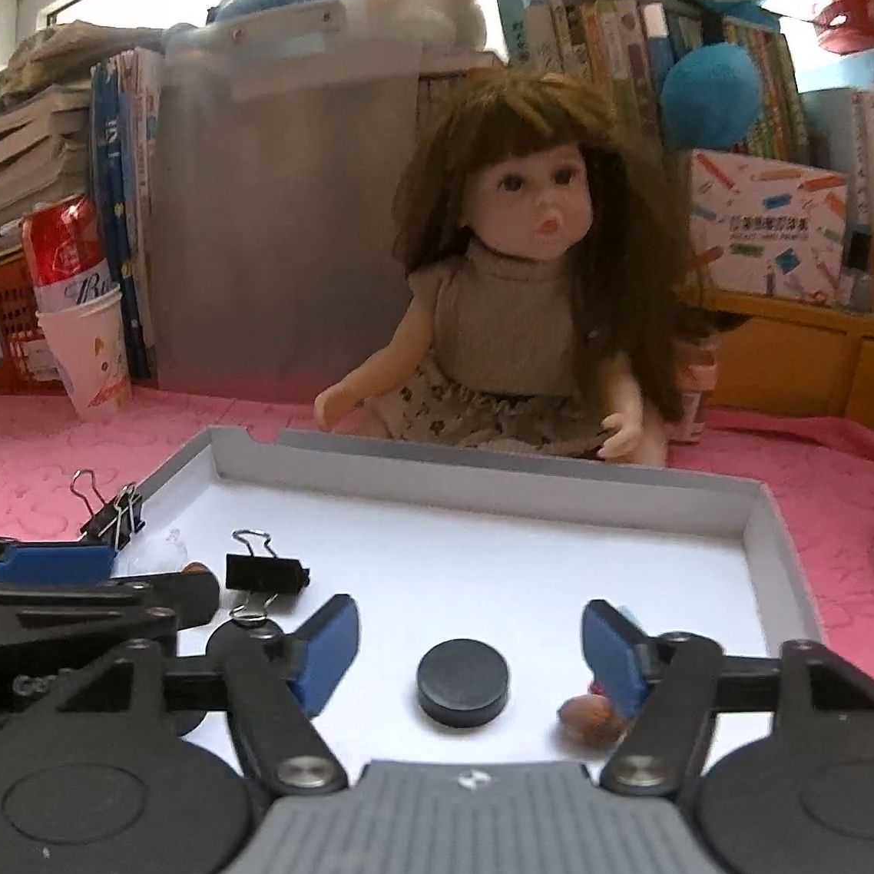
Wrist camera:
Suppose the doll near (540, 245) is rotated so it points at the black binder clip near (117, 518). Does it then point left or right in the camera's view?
left
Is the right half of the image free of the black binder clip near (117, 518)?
yes
